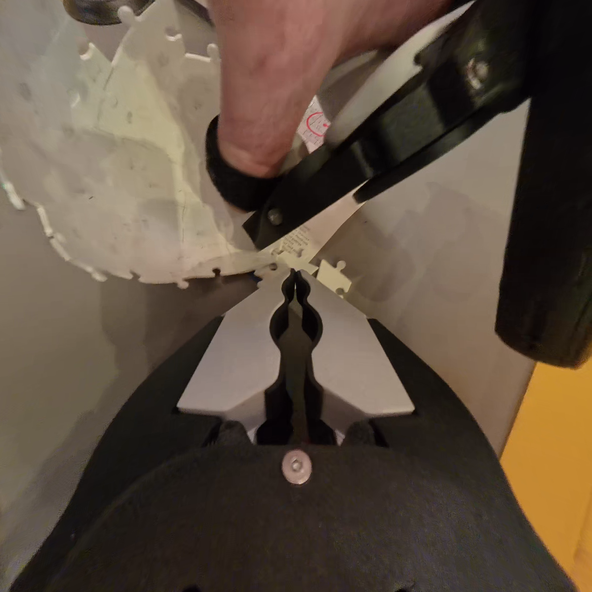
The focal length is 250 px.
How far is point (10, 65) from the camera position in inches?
3.17

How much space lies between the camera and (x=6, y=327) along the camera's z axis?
0.513ft

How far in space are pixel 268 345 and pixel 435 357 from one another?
124 mm

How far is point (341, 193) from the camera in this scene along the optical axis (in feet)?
0.23

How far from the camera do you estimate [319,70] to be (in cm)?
6.2

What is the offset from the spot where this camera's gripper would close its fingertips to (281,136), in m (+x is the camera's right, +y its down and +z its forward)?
(-0.005, -0.032, -0.079)

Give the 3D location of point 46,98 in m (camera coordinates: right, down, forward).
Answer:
(-0.095, -0.075, 0.095)

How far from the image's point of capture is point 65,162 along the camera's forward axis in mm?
106

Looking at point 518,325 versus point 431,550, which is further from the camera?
point 518,325

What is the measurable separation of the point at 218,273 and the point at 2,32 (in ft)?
0.39

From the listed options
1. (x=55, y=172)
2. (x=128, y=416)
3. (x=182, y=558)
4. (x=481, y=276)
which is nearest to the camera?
(x=182, y=558)

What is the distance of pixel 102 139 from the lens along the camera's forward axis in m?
0.12

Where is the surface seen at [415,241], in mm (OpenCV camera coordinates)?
(87, -39, 180)

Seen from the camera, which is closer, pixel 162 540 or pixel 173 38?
pixel 162 540

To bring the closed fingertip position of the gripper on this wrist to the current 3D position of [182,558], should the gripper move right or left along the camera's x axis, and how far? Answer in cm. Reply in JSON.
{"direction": "left", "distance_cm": 1.8}

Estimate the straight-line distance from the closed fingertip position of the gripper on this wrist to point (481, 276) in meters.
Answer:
0.13

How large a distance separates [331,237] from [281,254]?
39mm

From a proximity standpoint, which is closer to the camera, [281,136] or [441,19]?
[441,19]

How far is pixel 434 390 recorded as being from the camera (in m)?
0.07

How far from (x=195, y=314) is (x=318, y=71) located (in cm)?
14.0

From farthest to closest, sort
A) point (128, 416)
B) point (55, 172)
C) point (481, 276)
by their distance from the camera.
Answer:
1. point (481, 276)
2. point (55, 172)
3. point (128, 416)

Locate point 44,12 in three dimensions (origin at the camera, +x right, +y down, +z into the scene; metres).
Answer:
(-0.083, -0.094, 0.082)

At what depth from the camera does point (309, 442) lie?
14.1 centimetres

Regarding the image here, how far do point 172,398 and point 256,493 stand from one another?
3.4 centimetres

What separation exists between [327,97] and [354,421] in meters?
0.11

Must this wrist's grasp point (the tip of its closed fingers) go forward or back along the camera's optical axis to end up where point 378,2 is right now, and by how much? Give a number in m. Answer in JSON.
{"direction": "back", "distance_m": 0.094}

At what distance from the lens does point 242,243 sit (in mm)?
174
